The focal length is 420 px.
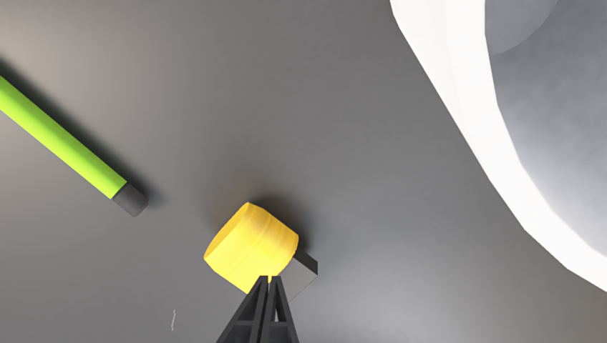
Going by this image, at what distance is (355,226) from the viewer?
0.544 ft

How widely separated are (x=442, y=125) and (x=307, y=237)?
6.7 centimetres

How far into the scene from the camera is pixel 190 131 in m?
0.15

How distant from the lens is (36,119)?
0.14 metres

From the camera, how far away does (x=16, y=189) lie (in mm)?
164

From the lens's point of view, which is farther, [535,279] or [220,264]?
[535,279]

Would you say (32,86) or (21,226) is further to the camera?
(21,226)

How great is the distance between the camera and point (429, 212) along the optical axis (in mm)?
162

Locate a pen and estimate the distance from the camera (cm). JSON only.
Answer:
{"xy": [69, 149], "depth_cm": 14.9}

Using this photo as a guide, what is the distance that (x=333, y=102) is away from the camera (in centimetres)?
14.7

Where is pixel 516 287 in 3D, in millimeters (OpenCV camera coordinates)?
(88, 48, 174)

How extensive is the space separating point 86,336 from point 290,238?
0.370 ft

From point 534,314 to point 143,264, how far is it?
0.543 feet

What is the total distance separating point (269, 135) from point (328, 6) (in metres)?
0.05

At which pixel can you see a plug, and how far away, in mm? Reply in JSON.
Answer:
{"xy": [260, 252], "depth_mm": 149}

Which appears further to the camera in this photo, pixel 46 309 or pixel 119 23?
pixel 46 309

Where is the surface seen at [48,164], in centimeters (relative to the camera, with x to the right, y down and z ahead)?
(-9.6, -0.3, 16.0)

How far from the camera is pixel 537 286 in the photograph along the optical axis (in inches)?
6.85

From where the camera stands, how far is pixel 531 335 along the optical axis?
7.23 inches
